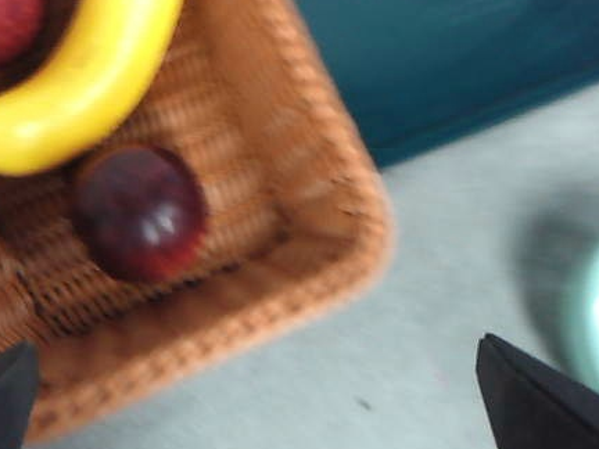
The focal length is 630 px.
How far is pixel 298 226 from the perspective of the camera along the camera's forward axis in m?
0.31

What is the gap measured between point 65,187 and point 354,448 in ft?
0.63

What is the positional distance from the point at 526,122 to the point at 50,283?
0.895ft

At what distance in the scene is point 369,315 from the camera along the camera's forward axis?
331mm

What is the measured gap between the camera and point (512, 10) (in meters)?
0.38

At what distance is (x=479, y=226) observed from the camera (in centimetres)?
35.2

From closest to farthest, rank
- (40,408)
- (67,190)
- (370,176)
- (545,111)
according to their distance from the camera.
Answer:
1. (40,408)
2. (370,176)
3. (67,190)
4. (545,111)

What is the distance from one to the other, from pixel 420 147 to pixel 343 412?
0.482 feet

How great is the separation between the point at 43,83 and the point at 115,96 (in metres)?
0.03

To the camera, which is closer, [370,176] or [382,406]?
[370,176]

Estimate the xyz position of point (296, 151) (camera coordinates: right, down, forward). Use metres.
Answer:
(-0.002, -0.035, 0.301)

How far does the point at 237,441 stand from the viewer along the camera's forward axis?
30.7 cm

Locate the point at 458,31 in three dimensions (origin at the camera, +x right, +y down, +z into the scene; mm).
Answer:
(91, -112, 367)

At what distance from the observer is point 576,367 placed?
34.9 centimetres

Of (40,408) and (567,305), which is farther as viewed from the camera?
(567,305)

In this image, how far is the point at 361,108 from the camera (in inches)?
13.68

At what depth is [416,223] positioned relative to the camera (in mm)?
345

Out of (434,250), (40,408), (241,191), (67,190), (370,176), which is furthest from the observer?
(434,250)

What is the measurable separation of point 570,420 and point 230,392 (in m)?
0.23

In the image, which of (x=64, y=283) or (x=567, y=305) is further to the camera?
(x=567, y=305)

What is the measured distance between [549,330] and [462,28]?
176mm

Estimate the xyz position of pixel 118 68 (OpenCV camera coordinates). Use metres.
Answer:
(-0.080, -0.069, 0.272)

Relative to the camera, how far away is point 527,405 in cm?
10.5
